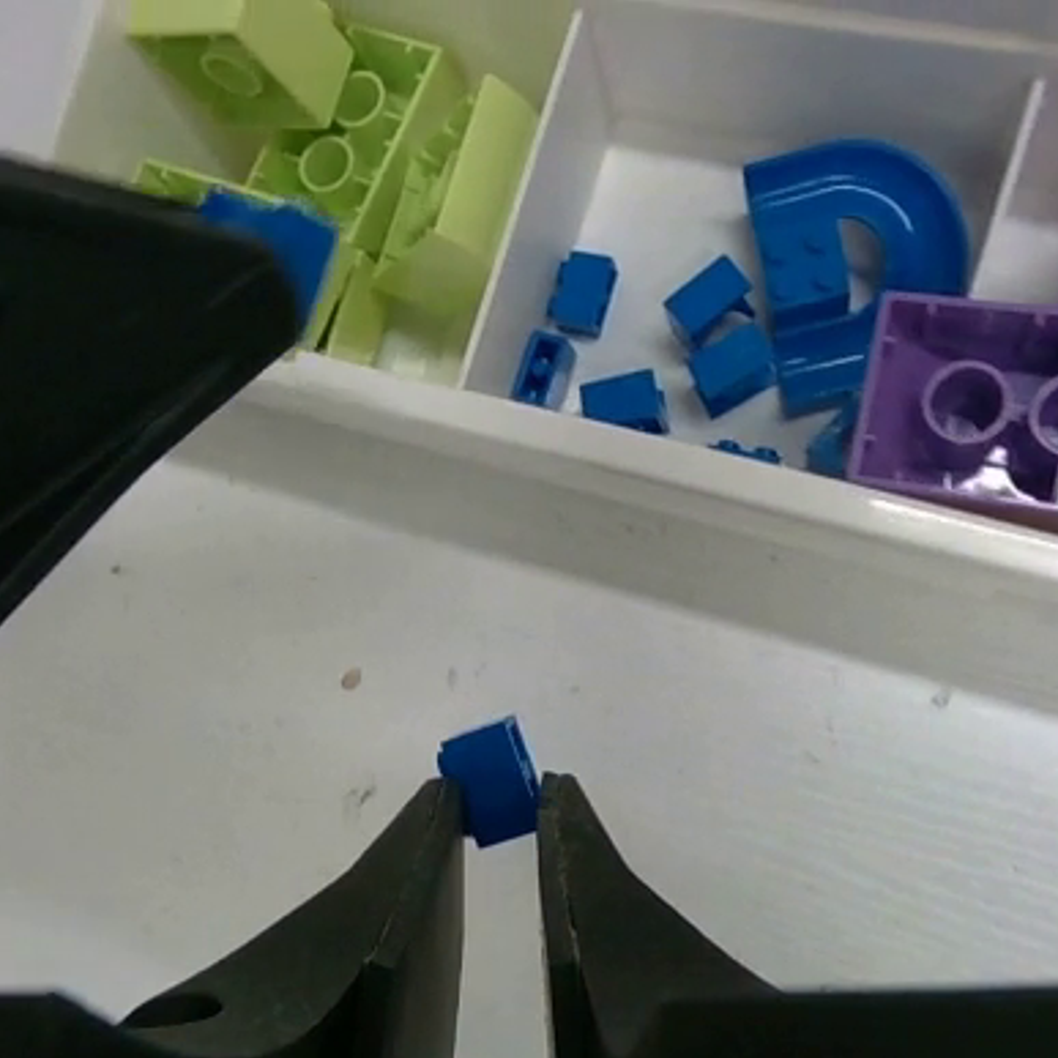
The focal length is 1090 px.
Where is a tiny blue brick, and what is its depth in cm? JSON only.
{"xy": [485, 761], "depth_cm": 14.4}
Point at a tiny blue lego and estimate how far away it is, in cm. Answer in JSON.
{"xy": [586, 277], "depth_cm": 23.2}
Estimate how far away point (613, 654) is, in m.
0.24
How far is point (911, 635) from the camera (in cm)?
22.2
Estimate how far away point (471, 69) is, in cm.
24.1
